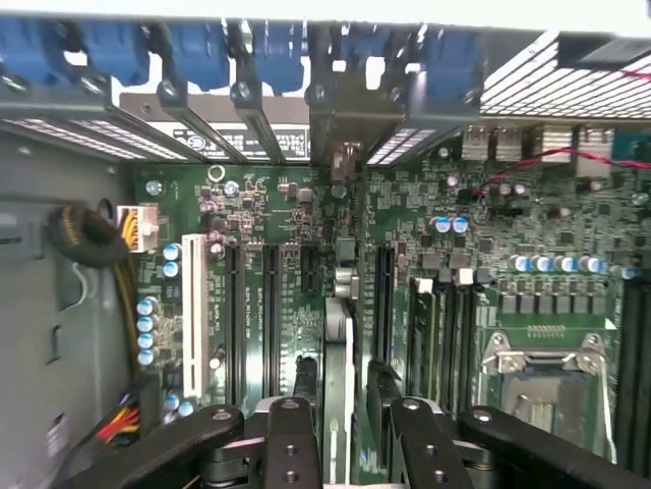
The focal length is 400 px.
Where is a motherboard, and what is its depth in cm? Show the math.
Pixel: (471, 279)
Edges: (141, 333), (624, 290)
Span in the image = √((624 − 141)² + (333 − 290)²) = 485 px
Real span ≈ 27.4 cm
Distance = focal length × real span ÷ span in the image = 400 × 27.4 ÷ 485 = 22.6 cm
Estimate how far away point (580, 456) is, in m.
0.082
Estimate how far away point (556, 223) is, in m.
0.224
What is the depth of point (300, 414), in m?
0.100
